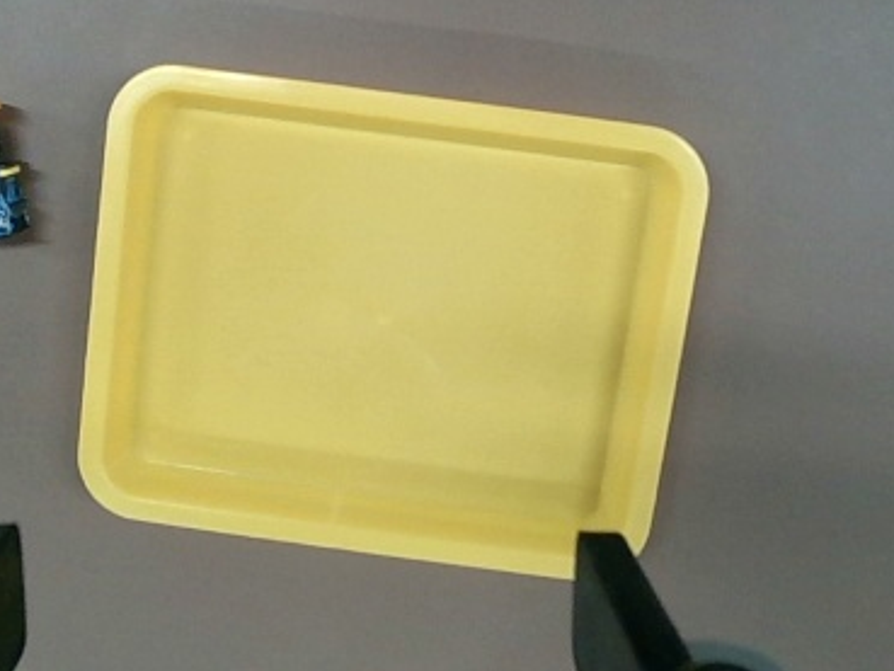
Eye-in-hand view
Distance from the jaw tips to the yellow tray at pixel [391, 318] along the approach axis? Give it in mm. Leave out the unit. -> 387
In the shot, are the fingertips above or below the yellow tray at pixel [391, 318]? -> below
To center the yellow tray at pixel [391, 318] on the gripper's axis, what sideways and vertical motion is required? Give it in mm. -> right by 26 / down by 48
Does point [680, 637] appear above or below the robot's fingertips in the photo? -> below
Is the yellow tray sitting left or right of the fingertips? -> right
